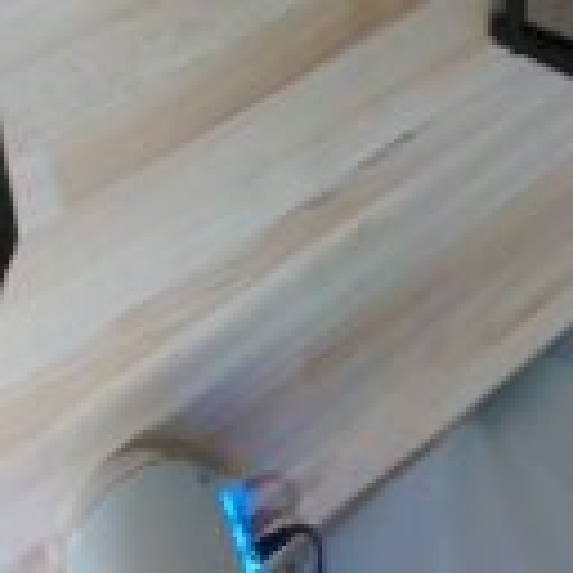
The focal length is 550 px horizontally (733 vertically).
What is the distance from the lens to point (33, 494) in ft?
1.401

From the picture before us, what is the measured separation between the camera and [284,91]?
41.5cm

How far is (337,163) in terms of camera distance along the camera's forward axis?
45.7 centimetres

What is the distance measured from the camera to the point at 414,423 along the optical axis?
611 millimetres

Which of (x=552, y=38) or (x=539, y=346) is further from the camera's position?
(x=539, y=346)

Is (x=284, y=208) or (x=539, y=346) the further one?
(x=539, y=346)

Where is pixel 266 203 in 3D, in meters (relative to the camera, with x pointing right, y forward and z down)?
(-0.017, 0.438, -0.048)

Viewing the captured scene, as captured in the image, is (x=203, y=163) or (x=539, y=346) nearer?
(x=203, y=163)

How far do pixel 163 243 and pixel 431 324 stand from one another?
11.66 inches

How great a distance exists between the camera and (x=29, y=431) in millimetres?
409

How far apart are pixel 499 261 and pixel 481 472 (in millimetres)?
192

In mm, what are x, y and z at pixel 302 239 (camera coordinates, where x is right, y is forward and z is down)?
(13, 465, -29)

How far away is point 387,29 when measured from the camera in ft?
1.438

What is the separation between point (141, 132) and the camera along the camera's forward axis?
377 millimetres

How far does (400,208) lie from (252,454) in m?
0.218

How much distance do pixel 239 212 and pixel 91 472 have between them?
7.66 inches

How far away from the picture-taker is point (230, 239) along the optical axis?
0.434 meters

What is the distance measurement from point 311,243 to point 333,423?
6.13 inches

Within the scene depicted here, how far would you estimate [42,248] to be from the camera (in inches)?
14.66

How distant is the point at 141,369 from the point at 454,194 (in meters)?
0.311

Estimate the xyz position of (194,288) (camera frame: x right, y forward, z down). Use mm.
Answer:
(-73, 434, 2)
